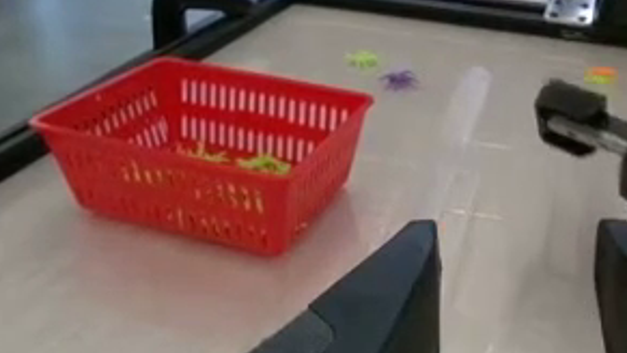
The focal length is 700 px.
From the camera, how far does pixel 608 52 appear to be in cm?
64.9

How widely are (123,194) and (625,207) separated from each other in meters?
0.286

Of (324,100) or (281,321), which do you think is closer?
(281,321)

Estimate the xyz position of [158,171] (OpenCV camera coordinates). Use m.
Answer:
(-0.074, -0.003, 0.369)

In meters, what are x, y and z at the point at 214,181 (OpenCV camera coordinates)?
(-0.046, 0.002, 0.357)

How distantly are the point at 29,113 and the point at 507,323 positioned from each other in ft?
6.159

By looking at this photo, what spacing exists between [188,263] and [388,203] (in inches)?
4.67

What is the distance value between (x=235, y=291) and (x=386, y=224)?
0.094 meters

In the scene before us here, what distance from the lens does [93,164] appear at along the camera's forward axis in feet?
1.261

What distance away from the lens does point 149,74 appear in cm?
45.3

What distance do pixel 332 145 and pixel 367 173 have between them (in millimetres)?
74

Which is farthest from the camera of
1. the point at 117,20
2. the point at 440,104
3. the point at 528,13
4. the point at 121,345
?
the point at 117,20

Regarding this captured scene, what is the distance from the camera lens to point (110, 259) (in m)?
0.376

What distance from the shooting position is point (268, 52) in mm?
634

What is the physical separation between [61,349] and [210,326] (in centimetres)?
6.0

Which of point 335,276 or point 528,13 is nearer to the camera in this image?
point 335,276

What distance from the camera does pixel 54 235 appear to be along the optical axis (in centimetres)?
39.4

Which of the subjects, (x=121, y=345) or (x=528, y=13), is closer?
(x=121, y=345)

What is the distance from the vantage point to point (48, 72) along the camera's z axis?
2226mm

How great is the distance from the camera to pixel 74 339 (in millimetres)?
329

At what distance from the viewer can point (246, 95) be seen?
44.4cm

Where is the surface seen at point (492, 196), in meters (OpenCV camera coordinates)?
(0.110, 0.013, 0.419)

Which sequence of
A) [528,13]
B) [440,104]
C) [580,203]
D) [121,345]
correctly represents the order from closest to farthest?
1. [121,345]
2. [580,203]
3. [440,104]
4. [528,13]
